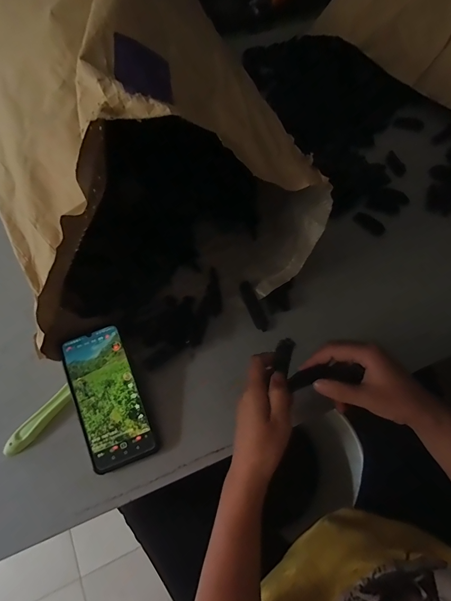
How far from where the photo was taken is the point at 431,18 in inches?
25.03

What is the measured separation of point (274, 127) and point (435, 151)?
0.430 m

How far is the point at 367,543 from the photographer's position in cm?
35.7

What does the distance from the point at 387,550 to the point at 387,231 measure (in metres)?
0.435

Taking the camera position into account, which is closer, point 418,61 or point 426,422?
point 426,422

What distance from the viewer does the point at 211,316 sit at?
18.89 inches

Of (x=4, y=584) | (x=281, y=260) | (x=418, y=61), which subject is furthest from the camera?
(x=4, y=584)

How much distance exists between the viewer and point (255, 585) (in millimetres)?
308

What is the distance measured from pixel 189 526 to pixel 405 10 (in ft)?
3.260

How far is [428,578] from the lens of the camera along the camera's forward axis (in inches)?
10.16

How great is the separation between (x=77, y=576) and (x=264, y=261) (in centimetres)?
89.8

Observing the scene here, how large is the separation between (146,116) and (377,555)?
1.440 feet

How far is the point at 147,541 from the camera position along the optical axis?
0.502 meters

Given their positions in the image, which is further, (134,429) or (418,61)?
(418,61)

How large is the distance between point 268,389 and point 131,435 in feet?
0.603

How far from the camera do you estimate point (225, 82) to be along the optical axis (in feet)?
1.189

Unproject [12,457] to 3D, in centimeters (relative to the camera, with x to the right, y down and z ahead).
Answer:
(-25.7, 18.9, 40.1)

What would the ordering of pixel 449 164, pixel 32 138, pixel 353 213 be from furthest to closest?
pixel 449 164 > pixel 353 213 > pixel 32 138

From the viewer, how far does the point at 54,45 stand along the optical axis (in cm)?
36.0

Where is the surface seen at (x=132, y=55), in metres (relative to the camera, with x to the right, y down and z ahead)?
(-0.080, -0.209, 0.293)

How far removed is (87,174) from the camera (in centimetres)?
26.3

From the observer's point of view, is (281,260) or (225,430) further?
(281,260)

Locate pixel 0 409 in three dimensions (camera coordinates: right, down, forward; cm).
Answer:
(-29.1, 14.1, 43.0)
